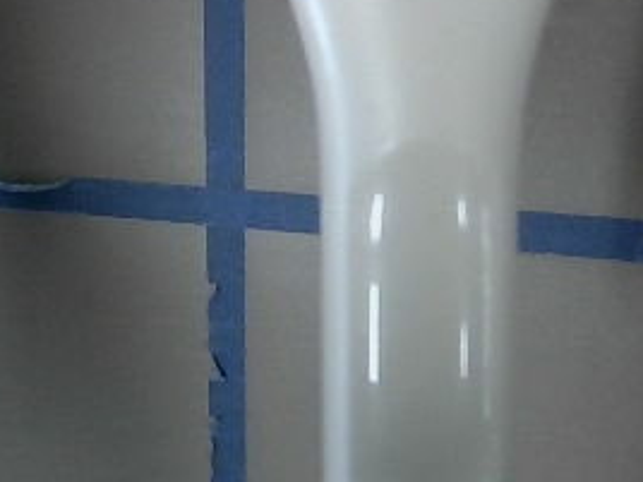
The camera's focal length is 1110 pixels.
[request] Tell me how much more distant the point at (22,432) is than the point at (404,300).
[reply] Around 18.2 centimetres
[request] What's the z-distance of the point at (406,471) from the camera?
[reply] Around 13.1 centimetres
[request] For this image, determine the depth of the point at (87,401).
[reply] Around 30.1 centimetres
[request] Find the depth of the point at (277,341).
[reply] Around 28.0 centimetres
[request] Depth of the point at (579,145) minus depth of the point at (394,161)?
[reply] Around 12.0 centimetres
